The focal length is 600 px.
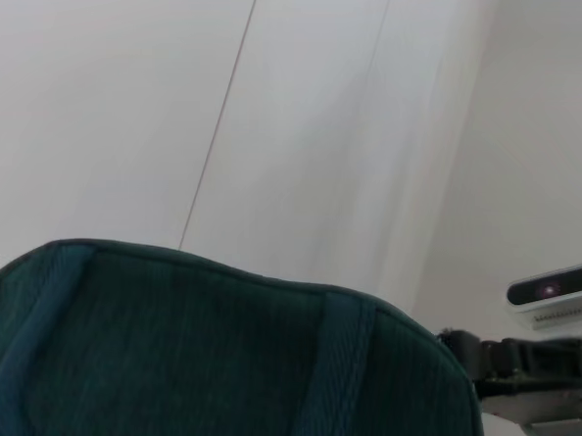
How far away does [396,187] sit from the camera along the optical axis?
130.2 centimetres

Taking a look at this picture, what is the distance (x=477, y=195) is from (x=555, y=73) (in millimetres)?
382

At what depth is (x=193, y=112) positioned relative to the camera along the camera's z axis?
0.664 m

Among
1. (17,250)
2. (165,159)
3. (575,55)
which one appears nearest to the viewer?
(17,250)

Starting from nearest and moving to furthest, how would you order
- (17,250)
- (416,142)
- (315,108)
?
1. (17,250)
2. (315,108)
3. (416,142)

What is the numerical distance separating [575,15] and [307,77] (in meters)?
1.134

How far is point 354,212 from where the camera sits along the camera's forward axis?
3.697 ft

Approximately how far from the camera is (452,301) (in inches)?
64.87

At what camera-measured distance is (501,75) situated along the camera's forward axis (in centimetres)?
168.6

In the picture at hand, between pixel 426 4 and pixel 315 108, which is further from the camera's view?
pixel 426 4

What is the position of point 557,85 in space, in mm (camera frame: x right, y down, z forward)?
(718, -356, 1630)

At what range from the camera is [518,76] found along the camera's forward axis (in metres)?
1.669

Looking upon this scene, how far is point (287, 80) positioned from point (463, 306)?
1.038 metres

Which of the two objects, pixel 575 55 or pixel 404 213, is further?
pixel 575 55

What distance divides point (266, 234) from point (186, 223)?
0.186 metres

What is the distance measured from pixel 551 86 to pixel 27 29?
4.886ft

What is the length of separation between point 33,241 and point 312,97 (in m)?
0.488

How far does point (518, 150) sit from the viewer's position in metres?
1.643

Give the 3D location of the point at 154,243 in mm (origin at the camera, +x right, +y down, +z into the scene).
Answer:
(-150, 28, 654)

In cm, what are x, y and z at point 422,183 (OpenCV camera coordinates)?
(32.3, -8.4, 146.6)

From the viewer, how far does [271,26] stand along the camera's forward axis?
2.487 feet

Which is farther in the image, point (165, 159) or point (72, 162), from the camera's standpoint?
point (165, 159)

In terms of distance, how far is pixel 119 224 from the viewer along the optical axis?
1.975 feet
